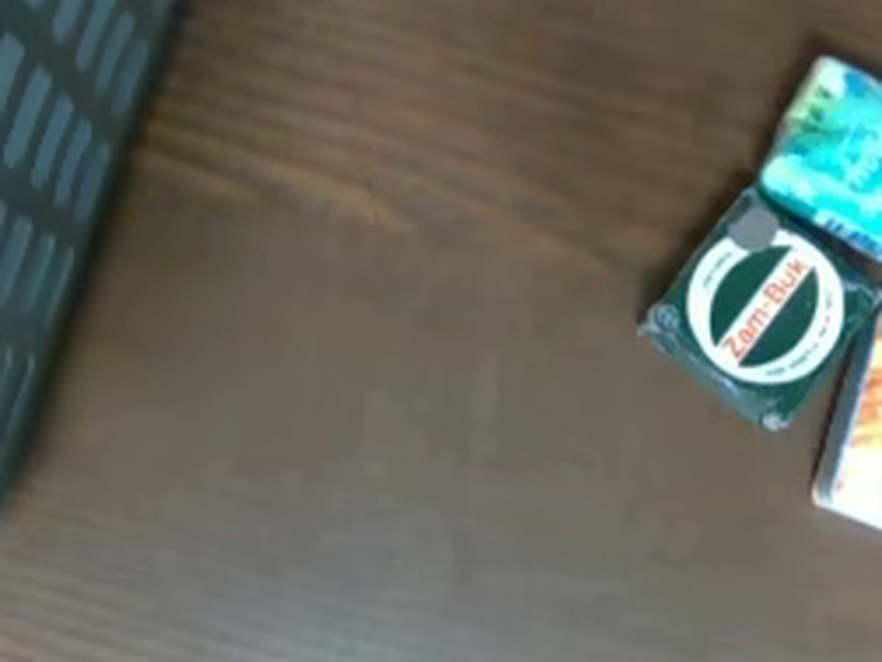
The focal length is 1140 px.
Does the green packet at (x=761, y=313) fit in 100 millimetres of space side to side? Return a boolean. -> True
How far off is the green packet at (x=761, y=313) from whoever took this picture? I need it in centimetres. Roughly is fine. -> 40
